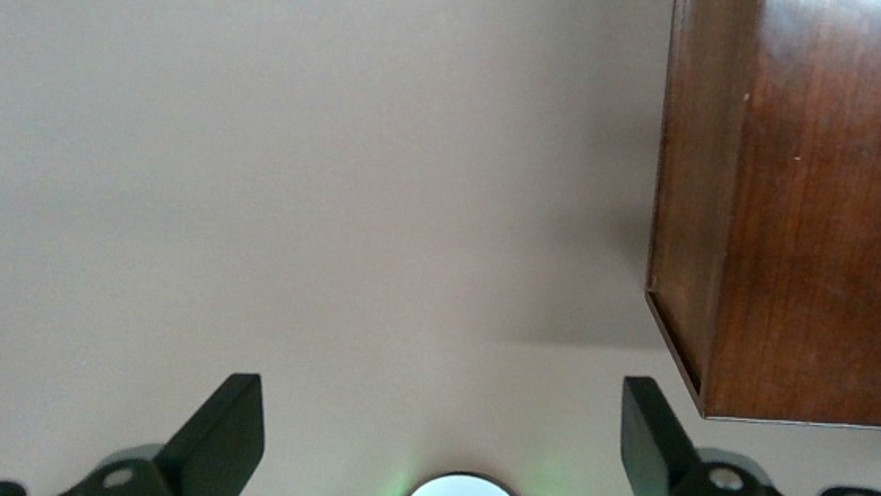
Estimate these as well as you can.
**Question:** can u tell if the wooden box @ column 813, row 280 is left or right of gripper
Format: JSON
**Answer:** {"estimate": "right"}

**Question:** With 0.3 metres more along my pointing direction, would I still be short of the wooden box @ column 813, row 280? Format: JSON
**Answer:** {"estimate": false}

